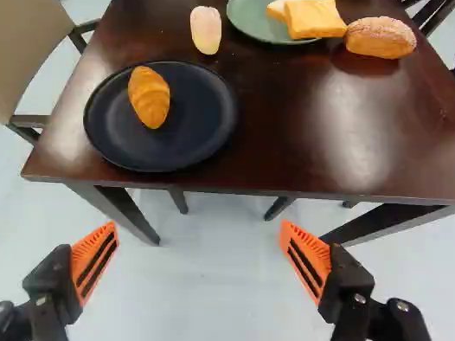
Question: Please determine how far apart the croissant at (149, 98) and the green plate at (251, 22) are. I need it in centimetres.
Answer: about 34.7 centimetres

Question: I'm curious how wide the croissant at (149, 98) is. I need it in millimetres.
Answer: about 65 millimetres

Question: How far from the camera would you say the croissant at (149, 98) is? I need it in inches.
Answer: about 12.5 inches

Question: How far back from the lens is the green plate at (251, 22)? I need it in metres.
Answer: about 0.471 metres

